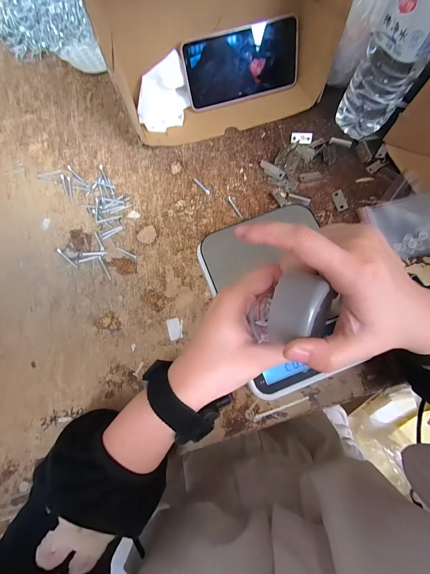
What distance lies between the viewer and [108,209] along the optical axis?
1.126 ft

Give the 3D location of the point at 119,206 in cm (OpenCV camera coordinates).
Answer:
(-12.9, -10.9, 34.6)

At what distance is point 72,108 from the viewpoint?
397 mm

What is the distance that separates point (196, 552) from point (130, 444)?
0.104m

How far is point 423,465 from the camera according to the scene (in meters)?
0.260

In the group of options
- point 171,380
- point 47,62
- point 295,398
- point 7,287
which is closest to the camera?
point 171,380

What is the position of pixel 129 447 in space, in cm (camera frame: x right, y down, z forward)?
(-6.7, 12.6, 19.9)

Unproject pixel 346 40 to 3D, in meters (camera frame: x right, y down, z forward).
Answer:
(0.166, -0.313, 0.323)

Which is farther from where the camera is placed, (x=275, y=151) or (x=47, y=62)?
(x=47, y=62)

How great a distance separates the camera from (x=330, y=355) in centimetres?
14.5

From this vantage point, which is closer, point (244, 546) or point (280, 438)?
point (244, 546)

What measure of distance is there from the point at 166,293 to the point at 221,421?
0.513ft

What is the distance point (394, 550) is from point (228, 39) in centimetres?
55.9

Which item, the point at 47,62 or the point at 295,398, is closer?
the point at 295,398

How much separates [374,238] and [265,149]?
26.2 cm

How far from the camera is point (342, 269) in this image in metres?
0.148

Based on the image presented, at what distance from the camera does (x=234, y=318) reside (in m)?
0.191

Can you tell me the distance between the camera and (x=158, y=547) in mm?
232

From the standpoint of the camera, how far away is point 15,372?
28.9 cm

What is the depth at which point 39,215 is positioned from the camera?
1.135ft

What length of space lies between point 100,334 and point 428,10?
0.462m

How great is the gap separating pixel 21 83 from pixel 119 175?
0.846 feet

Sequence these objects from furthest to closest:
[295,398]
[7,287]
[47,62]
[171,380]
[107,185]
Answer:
[47,62] → [107,185] → [7,287] → [295,398] → [171,380]
